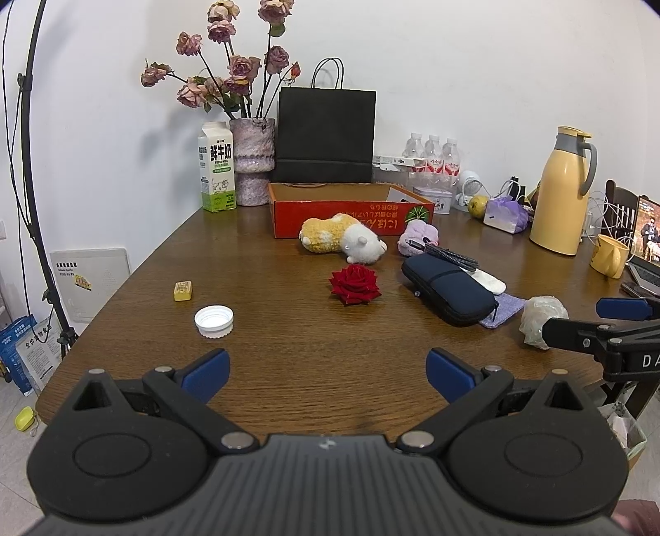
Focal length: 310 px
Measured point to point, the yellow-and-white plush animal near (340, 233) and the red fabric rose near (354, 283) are 15 cm apart.
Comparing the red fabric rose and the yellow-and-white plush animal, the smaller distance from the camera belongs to the red fabric rose.
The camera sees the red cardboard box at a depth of 58 cm.
